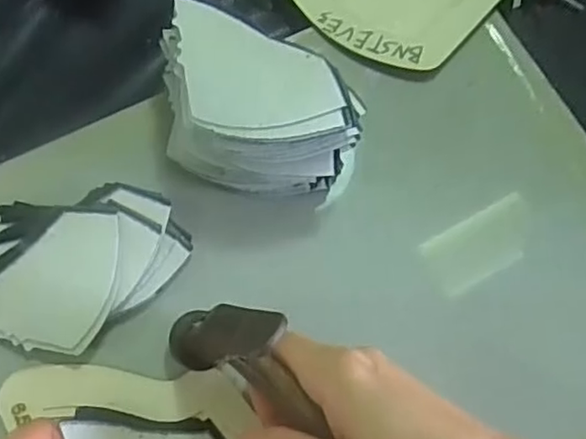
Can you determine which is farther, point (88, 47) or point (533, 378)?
point (88, 47)

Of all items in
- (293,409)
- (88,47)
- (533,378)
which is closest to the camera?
(293,409)

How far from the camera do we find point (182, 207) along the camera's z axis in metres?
0.351

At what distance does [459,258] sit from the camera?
37.7cm

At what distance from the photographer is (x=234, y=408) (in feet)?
1.061

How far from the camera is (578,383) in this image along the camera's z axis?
0.363 meters

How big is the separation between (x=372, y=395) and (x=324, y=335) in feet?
0.286

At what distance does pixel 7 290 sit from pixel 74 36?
0.181 m

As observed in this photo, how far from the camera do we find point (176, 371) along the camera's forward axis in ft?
1.080

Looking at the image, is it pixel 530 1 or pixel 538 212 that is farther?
pixel 530 1

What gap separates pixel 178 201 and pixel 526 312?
20.1 cm

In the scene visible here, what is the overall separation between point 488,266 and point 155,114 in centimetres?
20.8

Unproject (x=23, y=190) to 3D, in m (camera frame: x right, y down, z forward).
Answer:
(-0.152, -0.017, 0.347)

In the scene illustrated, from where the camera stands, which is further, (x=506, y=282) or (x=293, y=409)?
(x=506, y=282)

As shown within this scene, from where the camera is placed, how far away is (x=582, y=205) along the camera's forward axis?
15.37 inches

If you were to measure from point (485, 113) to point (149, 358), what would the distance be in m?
0.242

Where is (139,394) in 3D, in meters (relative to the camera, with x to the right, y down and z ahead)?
(-0.079, 0.091, 0.323)

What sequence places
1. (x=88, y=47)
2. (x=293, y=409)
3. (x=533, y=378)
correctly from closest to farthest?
(x=293, y=409) → (x=533, y=378) → (x=88, y=47)

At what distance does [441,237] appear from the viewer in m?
0.381

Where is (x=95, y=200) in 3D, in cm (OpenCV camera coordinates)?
(-10.7, -1.0, 33.7)

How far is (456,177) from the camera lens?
1.290ft

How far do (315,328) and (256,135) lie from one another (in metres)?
0.120

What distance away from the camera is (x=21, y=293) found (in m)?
0.314
